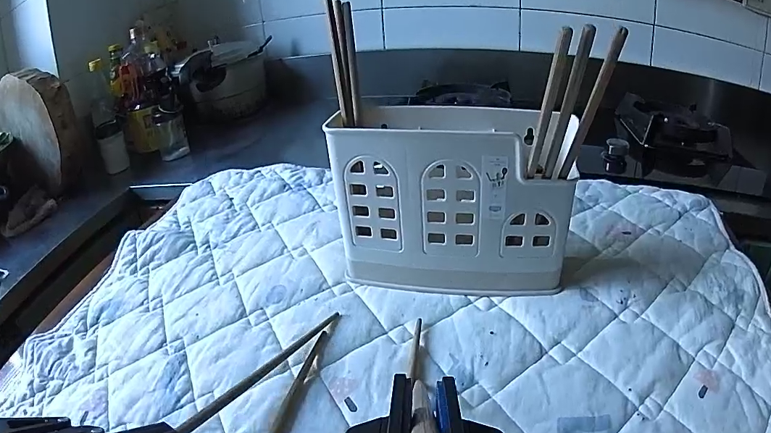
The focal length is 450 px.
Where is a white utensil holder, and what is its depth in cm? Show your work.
Position in the image: (440, 208)
Opposite edges: (337, 198), (572, 202)
Apparent size = √((572 - 337)² + (202 - 198)²) = 235 px
Physical size ≈ 18.6 cm
Depth = focal length · physical size / apparent size = 450 · 18.6 / 235 = 35.6 cm
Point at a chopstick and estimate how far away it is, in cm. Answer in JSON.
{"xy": [565, 31], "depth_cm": 20.0}
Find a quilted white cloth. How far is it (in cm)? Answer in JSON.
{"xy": [658, 378], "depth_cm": 28.9}
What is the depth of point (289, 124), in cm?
89.2
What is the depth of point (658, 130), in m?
0.712
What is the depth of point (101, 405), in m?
0.282
